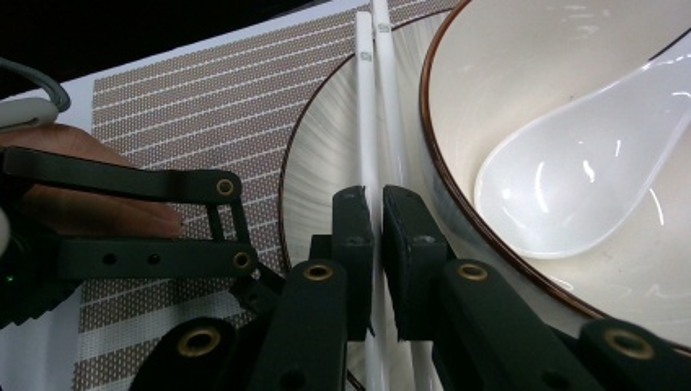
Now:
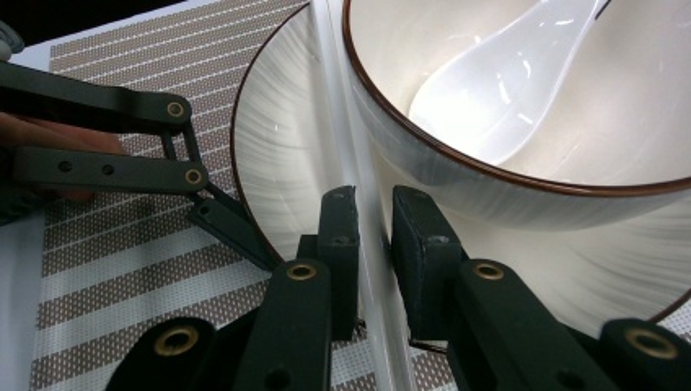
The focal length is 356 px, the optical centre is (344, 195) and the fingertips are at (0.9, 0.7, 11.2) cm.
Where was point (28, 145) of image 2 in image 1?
[73, 238]
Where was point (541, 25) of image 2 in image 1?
[640, 94]
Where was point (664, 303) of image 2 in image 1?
out of view
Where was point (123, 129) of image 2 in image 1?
[171, 201]
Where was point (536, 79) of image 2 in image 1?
[627, 158]
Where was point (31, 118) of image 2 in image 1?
[77, 192]
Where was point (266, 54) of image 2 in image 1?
[316, 107]
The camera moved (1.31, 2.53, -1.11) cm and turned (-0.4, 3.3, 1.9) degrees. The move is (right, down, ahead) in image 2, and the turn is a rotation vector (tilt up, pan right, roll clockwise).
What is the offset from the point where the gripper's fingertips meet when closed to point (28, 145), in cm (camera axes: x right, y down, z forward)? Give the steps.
In image 1: (73, 238)
Lens distortion: small
Corrected for the turn = (73, 238) rotated by (0.4, -3.3, -1.9) degrees = (41, 247)
Shift in y = 247 − 145 = 102 px
Pixels from centre = 247 − 195 = 52 px
Depth = (focal length × move down − pixels from centre × move ahead) ÷ shift = (356 × 2.53 − 52 × (-1.11)) ÷ 102 = (900.68 − (-57.72)) ÷ 102 = 958.4 ÷ 102 = 9.4 cm
Right of the camera = (x − centre x) × depth ÷ focal length = (28 − 344) × 9.4 ÷ 356 = -8.3 cm
Down from the camera = (y − centre y) × depth ÷ focal length = (145 − 195) × 9.4 ÷ 356 = -1.3 cm
From the fingertips = (right, down, depth) − fingertips = (-8.3, -1.3, 9.4) − (0.9, 0.7, 11.2) = (-9.2, -2.0, -1.8) cm
Between the fingers? no
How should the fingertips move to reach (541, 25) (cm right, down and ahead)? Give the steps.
In image 1: (640, 94)
Lens distortion: small
Corrected for the turn = (640, 94) rotated by (0.4, -3.3, -1.9) degrees = (604, 87)
Shift in x = 604 − 541 = 63 px
Pixels from centre = 604 − 344 = 260 px
Depth = (focal length × move right − pixels from centre × move ahead) ÷ shift = (356 × 1.31 − 260 × (-1.11)) ÷ 63 = (466.36 − (-288.6)) ÷ 63 = 754.96 ÷ 63 = 12.0 cm
Right of the camera = (x − centre x) × depth ÷ focal length = (541 − 344) × 12.0 ÷ 356 = 6.6 cm
Down from the camera = (y − centre y) × depth ÷ focal length = (25 − 195) × 12.0 ÷ 356 = -5.7 cm
From the fingertips = (right, down, depth) − fingertips = (6.6, -5.7, 12.0) − (0.9, 0.7, 11.2) = (5.7, -6.4, 0.8) cm
Between the fingers? no
